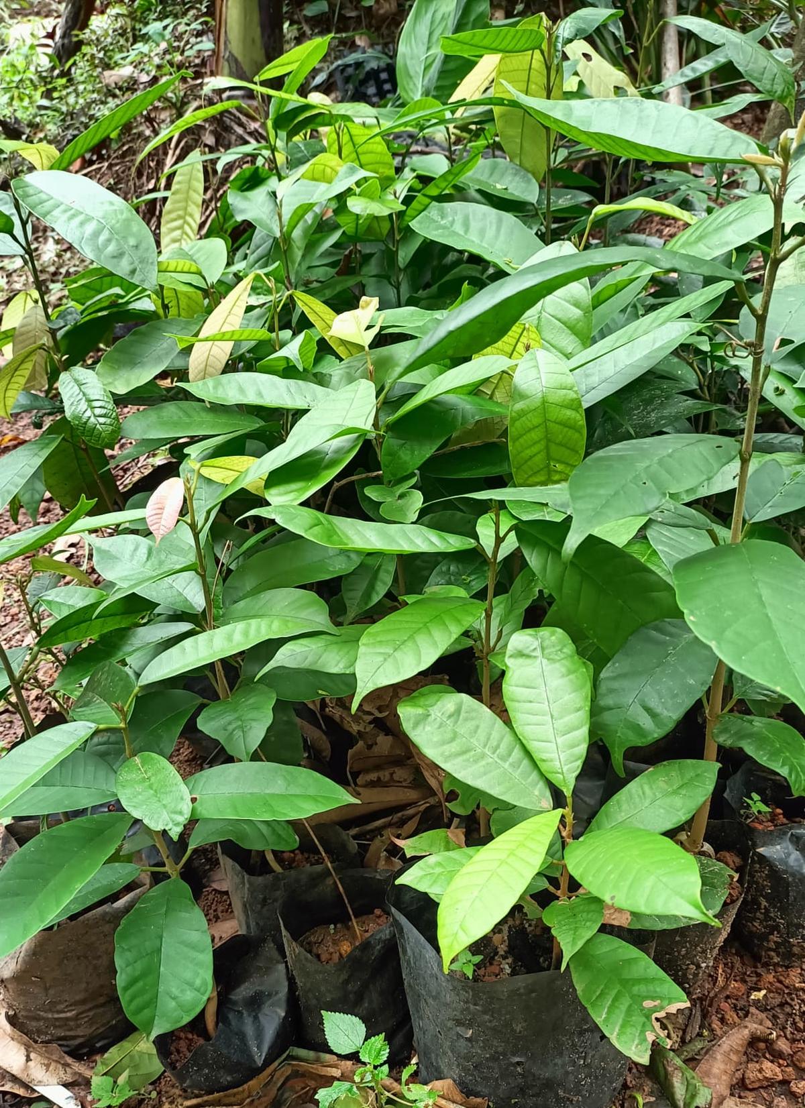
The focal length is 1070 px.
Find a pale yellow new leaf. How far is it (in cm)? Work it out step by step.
Location: (215, 324)
Opposite edges: (195, 380), (249, 273)
Size in the image = √((249 - 195)² + (380 - 273)²) = 120 px
Actual size ≈ 12.3 cm
Depth = focal length × actual size / size in the image = 1070 × 12.3 / 120 = 109.7 cm
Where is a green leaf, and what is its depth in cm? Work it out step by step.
Location: (536, 287)
Opposite edges: (406, 367), (715, 264)
Size in the image = √((715 - 406)² + (367 - 264)²) = 326 px
Actual size ≈ 20.7 cm
Depth = focal length × actual size / size in the image = 1070 × 20.7 / 326 = 67.9 cm
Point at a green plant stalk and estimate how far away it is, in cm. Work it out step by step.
Location: (740, 483)
Opposite edges: (696, 849), (785, 162)
Size in the image = √((785 - 696)² + (849 - 162)²) = 693 px
Actual size ≈ 48.7 cm
Depth = focal length × actual size / size in the image = 1070 × 48.7 / 693 = 75.2 cm
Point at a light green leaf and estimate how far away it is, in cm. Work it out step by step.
Location: (638, 130)
Opposite edges: (514, 94), (757, 149)
Size in the image = √((757 - 514)² + (149 - 94)²) = 249 px
Actual size ≈ 16.5 cm
Depth = focal length × actual size / size in the image = 1070 × 16.5 / 249 = 70.9 cm
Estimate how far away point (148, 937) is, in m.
0.89
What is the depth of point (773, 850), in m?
1.05
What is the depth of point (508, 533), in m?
0.87
